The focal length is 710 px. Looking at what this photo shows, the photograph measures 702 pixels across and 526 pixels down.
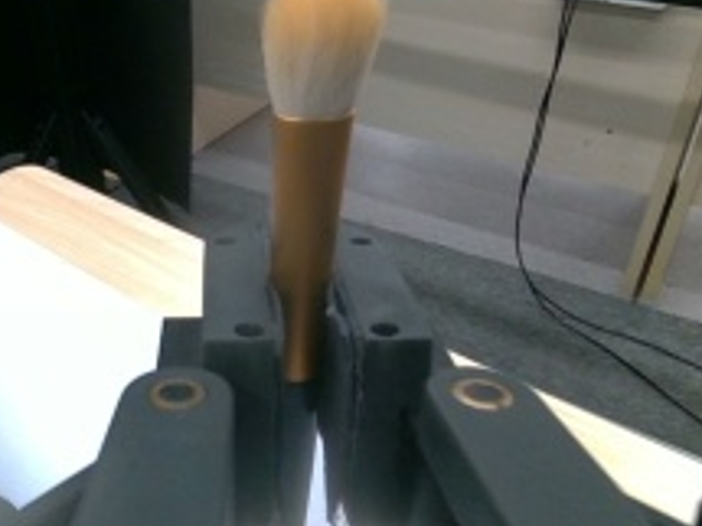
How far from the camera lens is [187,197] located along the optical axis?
1.543m

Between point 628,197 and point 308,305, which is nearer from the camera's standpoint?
point 308,305

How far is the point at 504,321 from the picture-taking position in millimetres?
1500

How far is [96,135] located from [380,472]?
1455mm

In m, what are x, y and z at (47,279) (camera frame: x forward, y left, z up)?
(0.468, 0.212, -0.012)

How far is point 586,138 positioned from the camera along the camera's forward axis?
1.391m

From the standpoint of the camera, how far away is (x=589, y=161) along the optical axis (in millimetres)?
1411

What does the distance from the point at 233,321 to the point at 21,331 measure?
0.400 m

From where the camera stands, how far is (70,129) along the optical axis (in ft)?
4.511

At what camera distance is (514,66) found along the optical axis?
137.2 cm

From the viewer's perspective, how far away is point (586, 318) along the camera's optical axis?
151.4 centimetres

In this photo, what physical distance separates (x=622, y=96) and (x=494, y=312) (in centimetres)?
47.3

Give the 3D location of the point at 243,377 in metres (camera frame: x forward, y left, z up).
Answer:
(0.077, 0.012, -0.013)

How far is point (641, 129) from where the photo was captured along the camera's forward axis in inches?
52.58

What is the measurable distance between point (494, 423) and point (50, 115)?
56.53 inches

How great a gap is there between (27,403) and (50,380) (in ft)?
0.067

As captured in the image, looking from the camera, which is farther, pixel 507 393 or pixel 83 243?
pixel 83 243

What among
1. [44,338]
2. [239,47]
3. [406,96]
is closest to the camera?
[44,338]

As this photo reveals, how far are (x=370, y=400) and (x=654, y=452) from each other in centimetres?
38.3

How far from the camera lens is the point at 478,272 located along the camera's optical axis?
5.319 feet

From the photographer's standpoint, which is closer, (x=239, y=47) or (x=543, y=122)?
(x=543, y=122)

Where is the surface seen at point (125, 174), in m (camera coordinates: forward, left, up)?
(1.440, 0.476, 0.186)

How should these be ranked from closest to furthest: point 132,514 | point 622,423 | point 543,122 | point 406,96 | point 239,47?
point 132,514 → point 622,423 → point 543,122 → point 406,96 → point 239,47
